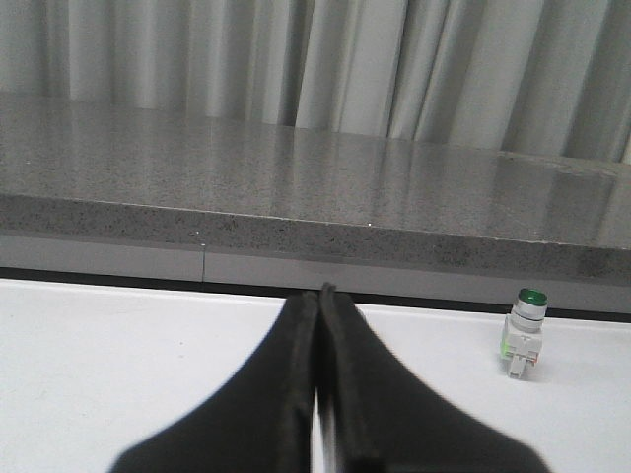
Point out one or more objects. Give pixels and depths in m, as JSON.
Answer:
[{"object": "green-capped grey push-button switch", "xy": [524, 332], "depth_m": 0.443}]

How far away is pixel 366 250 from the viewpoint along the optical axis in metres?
0.531

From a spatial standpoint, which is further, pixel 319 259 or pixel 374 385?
pixel 319 259

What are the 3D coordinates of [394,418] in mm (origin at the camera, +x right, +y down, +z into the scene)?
(11, 28, 67)

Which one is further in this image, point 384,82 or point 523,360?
point 384,82

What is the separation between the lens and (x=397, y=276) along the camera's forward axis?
0.556 metres

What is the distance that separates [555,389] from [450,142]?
86.0 centimetres

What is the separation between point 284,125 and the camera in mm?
1107

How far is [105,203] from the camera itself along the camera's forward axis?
0.493 metres

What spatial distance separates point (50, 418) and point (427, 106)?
38.99 inches

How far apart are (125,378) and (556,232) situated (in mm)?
492

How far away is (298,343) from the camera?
3.79 inches

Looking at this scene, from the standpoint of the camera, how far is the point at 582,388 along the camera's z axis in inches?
17.93

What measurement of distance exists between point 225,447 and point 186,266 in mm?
492

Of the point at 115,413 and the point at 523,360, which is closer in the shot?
the point at 115,413

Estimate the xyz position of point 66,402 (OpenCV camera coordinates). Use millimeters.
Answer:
(-185, 139, 361)

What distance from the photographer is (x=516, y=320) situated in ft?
1.469

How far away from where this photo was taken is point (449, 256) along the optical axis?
1.768 feet
